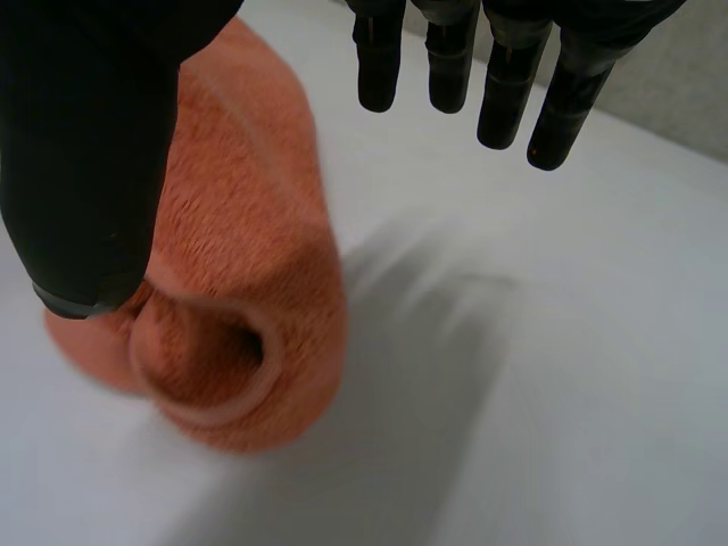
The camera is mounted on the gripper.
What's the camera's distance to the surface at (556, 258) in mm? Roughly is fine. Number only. 294
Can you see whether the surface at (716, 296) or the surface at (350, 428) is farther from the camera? surface at (716, 296)
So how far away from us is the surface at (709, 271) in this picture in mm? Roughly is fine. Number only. 332
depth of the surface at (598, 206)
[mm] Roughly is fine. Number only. 371
